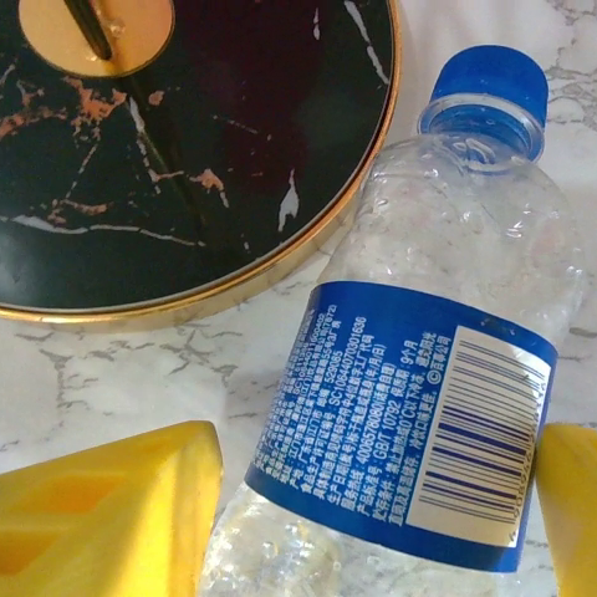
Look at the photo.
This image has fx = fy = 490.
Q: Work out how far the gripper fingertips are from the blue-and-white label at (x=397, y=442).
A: 1.9 centimeters.
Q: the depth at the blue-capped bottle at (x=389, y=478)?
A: 7.6 centimeters.
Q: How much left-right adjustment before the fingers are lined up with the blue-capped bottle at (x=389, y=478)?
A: Right 0.2 centimeters.
